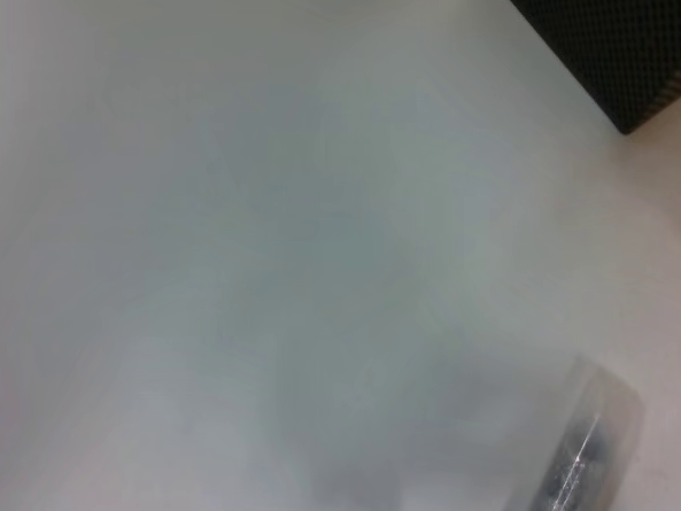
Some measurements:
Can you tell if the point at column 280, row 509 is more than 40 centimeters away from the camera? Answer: No
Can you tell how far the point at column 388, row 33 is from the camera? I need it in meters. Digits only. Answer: 0.234
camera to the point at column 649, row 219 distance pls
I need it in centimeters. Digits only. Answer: 21.2
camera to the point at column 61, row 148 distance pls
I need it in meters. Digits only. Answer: 0.246
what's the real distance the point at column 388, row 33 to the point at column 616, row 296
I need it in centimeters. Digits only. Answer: 11.2
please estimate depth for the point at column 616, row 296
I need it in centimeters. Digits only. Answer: 21.0
